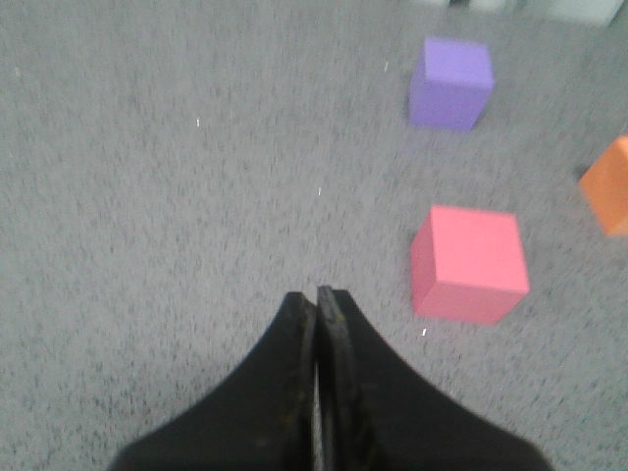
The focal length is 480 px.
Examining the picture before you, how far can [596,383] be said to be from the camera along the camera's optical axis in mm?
342

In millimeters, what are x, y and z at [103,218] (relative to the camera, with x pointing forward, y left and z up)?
(380, 166, -4)

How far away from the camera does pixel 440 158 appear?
45.0 cm

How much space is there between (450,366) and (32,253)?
12.35 inches

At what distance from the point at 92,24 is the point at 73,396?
1.280 ft

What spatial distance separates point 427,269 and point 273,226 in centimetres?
12.8

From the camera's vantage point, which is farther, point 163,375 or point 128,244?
point 128,244

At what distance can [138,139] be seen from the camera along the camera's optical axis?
1.403ft

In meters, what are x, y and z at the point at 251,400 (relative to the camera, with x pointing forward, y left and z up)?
(0.070, 0.009, -0.027)

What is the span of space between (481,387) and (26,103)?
0.45 meters

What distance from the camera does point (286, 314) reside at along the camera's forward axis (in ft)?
0.35

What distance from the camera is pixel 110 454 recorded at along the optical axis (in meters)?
0.29

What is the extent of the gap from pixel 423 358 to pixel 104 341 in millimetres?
219

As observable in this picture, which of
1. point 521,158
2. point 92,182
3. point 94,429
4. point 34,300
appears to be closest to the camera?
point 94,429

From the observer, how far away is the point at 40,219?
374 millimetres

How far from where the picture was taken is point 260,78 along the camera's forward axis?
19.29 inches

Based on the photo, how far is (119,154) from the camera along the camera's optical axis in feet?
1.37

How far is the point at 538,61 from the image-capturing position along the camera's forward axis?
1.805ft

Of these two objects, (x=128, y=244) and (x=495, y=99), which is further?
(x=495, y=99)

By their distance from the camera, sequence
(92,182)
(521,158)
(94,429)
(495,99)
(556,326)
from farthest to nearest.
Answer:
(495,99) → (521,158) → (92,182) → (556,326) → (94,429)

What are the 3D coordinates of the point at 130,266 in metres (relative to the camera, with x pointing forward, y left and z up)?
(0.359, 0.137, -0.039)

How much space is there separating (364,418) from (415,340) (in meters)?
0.29
